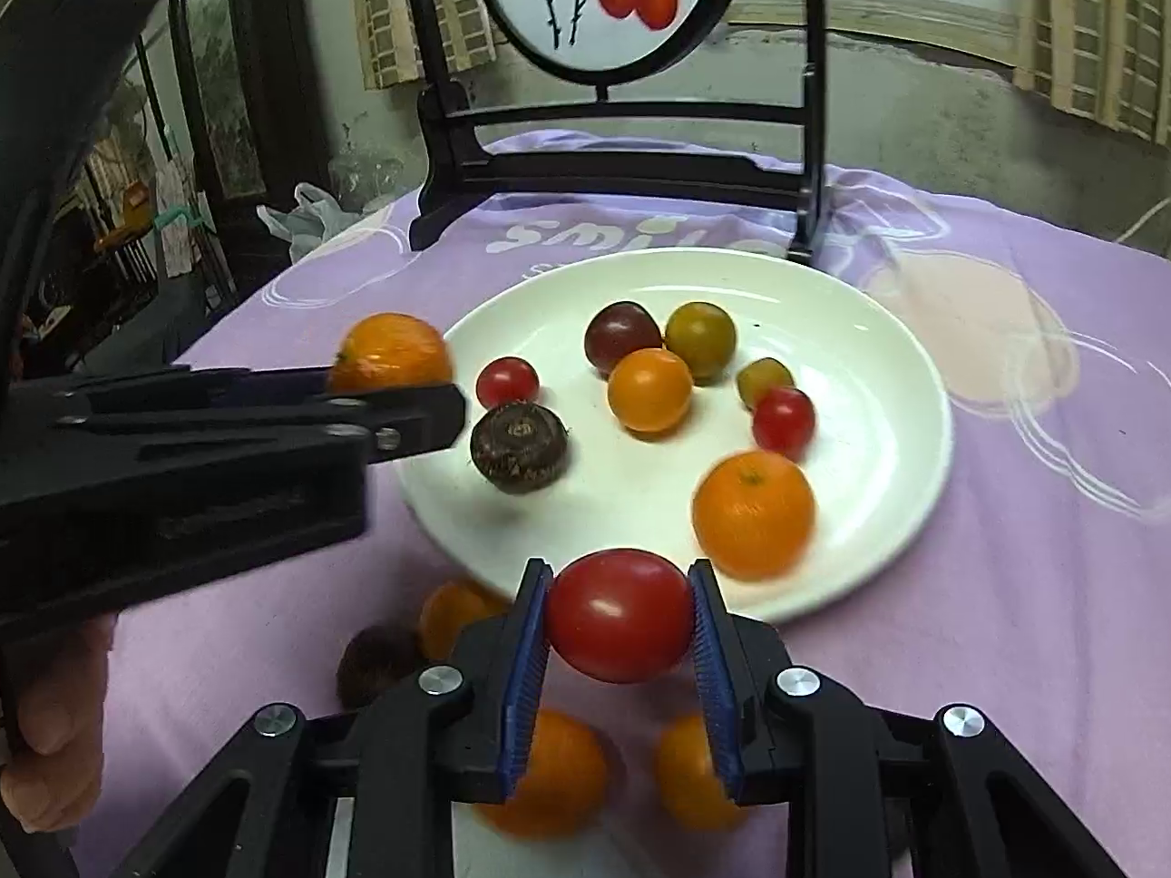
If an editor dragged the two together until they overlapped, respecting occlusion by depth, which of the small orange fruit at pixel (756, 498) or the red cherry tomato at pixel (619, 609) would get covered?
the small orange fruit
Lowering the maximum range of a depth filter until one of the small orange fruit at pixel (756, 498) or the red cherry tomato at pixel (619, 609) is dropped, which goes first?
the small orange fruit
